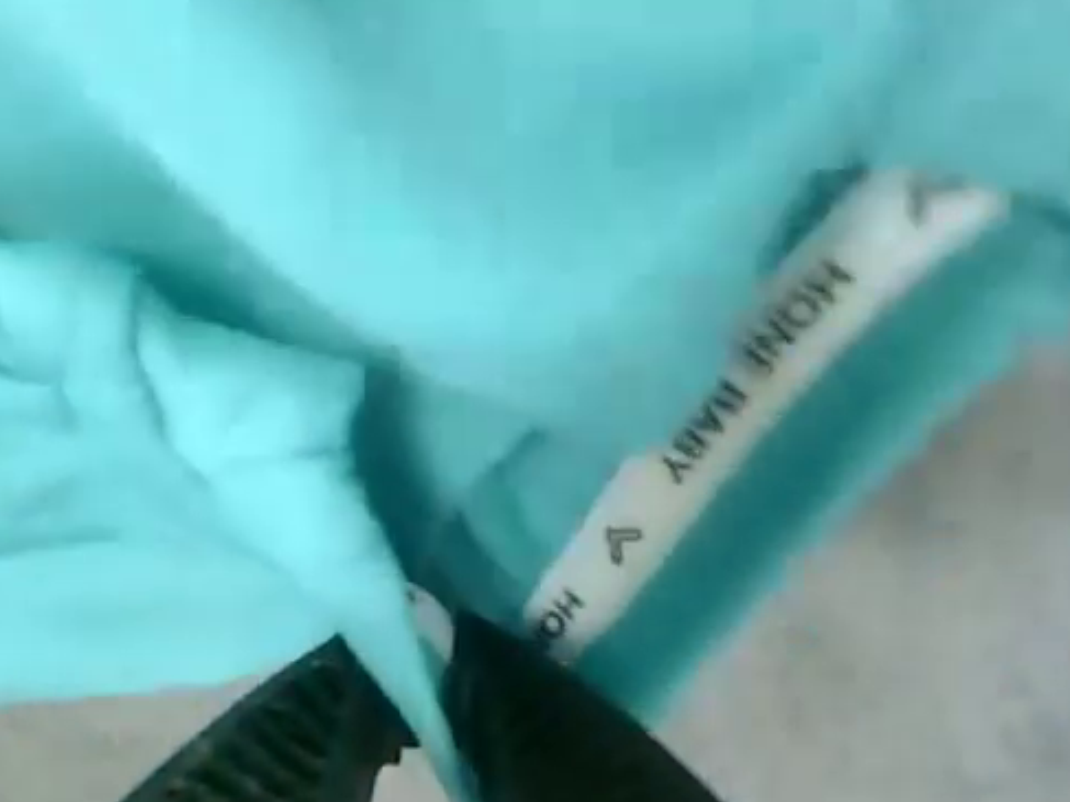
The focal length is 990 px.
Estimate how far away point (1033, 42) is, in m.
0.09
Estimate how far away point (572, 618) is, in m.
0.13
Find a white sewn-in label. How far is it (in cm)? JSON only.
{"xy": [897, 225], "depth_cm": 10.0}
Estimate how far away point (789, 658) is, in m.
0.15
